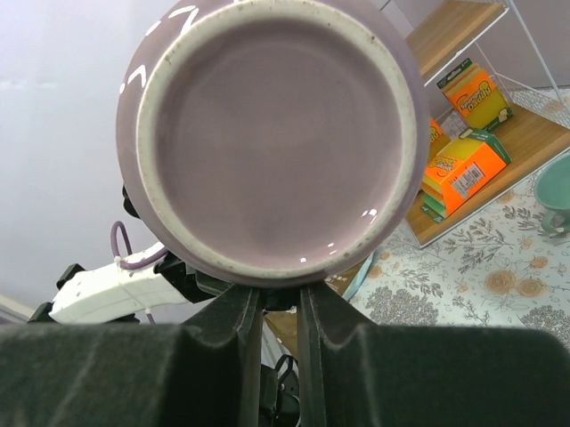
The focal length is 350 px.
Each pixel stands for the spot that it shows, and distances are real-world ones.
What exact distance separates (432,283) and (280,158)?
0.56 meters

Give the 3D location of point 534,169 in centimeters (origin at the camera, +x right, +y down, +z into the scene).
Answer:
(40.1, -7.7, 55.6)

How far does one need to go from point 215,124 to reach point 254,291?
4.8 cm

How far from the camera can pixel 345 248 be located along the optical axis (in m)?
0.10

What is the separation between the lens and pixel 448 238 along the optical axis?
2.001ft

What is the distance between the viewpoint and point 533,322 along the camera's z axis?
43.0 centimetres

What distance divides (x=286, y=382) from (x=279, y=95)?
66.3cm

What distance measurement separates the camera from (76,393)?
1.19 inches

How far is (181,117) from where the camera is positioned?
0.279 ft

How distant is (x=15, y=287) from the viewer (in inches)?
27.98

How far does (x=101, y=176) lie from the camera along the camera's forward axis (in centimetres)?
69.9

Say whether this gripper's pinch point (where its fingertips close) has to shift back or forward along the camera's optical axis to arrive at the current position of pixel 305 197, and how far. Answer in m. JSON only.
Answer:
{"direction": "back", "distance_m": 0.055}

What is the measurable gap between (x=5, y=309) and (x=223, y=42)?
0.84 metres

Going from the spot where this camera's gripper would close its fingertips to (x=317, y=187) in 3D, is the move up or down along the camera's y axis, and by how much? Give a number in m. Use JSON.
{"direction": "up", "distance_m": 0.027}

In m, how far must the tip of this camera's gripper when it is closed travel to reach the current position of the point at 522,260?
0.48

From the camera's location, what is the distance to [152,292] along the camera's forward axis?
1.203 ft

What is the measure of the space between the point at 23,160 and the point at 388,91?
777 millimetres

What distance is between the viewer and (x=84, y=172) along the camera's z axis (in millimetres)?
688

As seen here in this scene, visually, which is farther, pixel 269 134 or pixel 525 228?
pixel 525 228

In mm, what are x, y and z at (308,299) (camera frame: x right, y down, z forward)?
(6, 22, 95)

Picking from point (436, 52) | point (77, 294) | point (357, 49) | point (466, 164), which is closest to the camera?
point (357, 49)

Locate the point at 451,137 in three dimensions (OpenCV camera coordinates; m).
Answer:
(0.333, -0.161, 0.699)

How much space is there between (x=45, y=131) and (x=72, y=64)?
5.29 inches

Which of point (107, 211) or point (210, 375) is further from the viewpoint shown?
point (107, 211)

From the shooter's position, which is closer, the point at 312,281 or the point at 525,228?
the point at 312,281

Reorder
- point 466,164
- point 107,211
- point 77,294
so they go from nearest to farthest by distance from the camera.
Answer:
point 77,294, point 466,164, point 107,211

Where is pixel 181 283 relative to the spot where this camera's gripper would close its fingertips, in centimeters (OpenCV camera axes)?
(-10.3, 4.7, 20.1)
